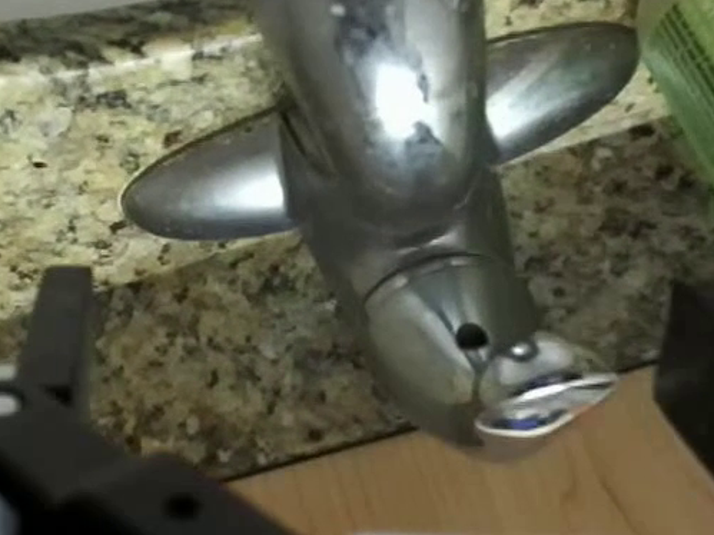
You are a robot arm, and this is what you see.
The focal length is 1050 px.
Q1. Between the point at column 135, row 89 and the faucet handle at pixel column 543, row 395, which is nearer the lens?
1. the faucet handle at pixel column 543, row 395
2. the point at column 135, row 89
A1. 1

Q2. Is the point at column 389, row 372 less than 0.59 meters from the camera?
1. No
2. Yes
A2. 2

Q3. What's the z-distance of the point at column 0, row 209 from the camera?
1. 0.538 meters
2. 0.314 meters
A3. 2

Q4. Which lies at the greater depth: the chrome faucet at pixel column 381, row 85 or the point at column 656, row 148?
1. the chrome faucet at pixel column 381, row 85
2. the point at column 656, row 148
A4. 2

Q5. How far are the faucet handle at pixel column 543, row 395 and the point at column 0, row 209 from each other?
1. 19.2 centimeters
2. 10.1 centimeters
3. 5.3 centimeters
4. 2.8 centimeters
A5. 1

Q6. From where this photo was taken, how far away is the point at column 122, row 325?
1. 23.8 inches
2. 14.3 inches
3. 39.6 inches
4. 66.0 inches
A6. 2

